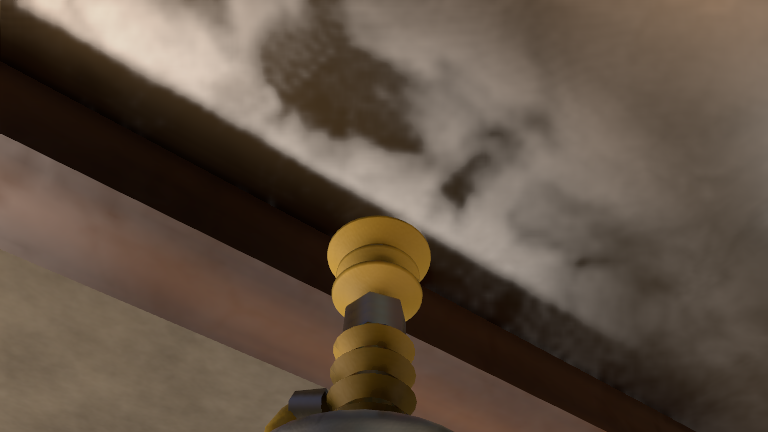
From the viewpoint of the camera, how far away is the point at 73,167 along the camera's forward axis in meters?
0.20

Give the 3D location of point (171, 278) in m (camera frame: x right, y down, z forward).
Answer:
(-0.096, 0.028, 0.232)

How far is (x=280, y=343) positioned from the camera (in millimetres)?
255

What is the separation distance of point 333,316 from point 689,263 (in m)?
0.19

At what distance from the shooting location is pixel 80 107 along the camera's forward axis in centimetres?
22.5

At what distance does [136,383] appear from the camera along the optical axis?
167.9 centimetres

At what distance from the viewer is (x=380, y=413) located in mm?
69

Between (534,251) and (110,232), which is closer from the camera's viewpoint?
(110,232)

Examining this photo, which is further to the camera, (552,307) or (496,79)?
(552,307)

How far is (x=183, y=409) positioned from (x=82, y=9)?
181.0cm

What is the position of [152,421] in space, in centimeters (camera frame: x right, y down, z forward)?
(-81.0, 71.9, 180.2)

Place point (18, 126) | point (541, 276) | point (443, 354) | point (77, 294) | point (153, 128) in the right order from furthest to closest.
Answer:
point (77, 294)
point (541, 276)
point (443, 354)
point (153, 128)
point (18, 126)

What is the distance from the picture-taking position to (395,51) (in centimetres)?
21.0

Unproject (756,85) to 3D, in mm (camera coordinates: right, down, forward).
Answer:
(155, -54, 214)

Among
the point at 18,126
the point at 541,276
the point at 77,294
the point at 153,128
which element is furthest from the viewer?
the point at 77,294

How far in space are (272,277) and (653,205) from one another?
0.18m

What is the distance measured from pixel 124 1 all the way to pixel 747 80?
0.831 ft

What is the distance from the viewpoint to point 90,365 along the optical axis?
1632 mm

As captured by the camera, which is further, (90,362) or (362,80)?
(90,362)

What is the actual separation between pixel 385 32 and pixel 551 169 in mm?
99

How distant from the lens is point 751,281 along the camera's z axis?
276 mm

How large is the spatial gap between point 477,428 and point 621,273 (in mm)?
118

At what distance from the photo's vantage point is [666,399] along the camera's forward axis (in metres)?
0.34
